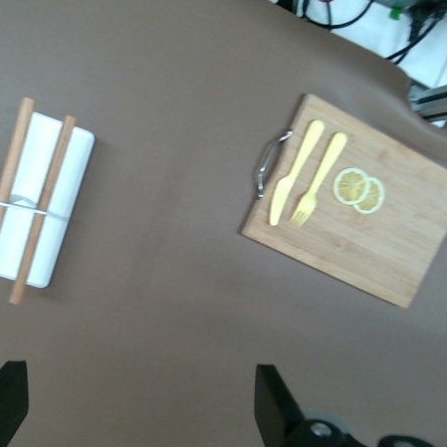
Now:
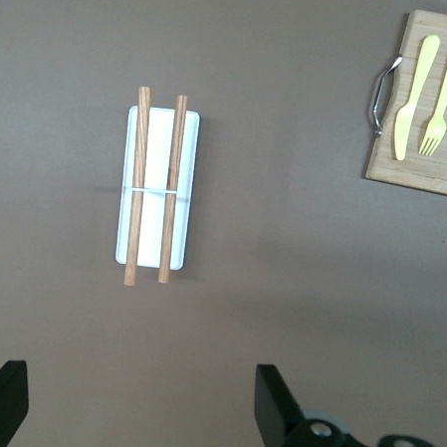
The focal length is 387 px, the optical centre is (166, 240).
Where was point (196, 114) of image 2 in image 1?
[91, 135]
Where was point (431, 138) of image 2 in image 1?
[302, 212]
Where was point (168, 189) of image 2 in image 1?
[38, 209]
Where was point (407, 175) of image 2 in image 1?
[277, 240]
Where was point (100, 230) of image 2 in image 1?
out of view
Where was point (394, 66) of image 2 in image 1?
[284, 138]
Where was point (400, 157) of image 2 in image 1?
[273, 223]
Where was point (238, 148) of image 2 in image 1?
[127, 178]
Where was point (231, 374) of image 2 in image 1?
[77, 401]
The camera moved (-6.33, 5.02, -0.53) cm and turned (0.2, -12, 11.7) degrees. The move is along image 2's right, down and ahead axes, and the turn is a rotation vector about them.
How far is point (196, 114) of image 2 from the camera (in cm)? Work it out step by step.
Same point in image 1: (91, 135)
Lens distortion: small
Corrected for the turn = (91, 135) rotated by (-0.2, 12, -11.7) degrees = (153, 148)
Parallax in x = 153 - 196 = -43 px
Pixels from centre = 153 - 166 = -13 px
Depth = (focal length × move right - pixels from centre × move ahead) / parallax = (387 × (-6.33) - (-13) × (-0.53)) / (-43) = (-2449.71 - 6.89) / (-43) = -2456.6 / (-43) = 57.1 cm
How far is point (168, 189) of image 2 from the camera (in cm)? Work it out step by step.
Same point in image 1: (38, 209)
Lens distortion: small
Corrected for the turn = (38, 209) rotated by (-0.2, 12, -11.7) degrees = (119, 229)
Parallax in x = 119 - 168 = -49 px
Pixels from centre = 119 - 166 = -47 px
Depth = (focal length × move right - pixels from centre × move ahead) / parallax = (387 × (-6.33) - (-47) × (-0.53)) / (-49) = (-2449.71 - 24.91) / (-49) = -2474.62 / (-49) = 50.5 cm
